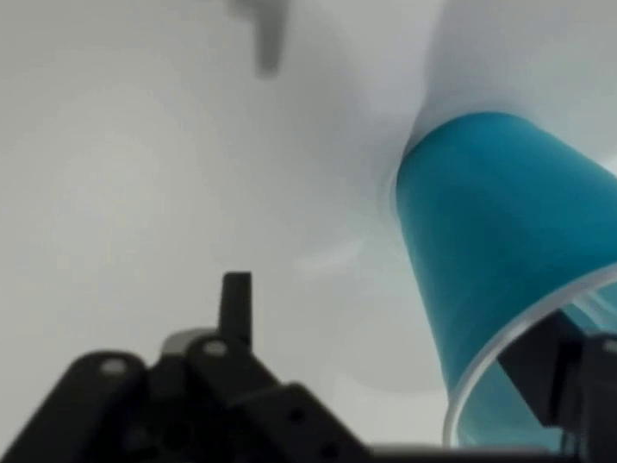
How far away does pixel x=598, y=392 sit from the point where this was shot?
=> I'd say 10.4 centimeters.
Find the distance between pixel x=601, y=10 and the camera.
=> It's 23.5 centimeters away.
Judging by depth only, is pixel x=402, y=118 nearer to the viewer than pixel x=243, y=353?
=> Nope
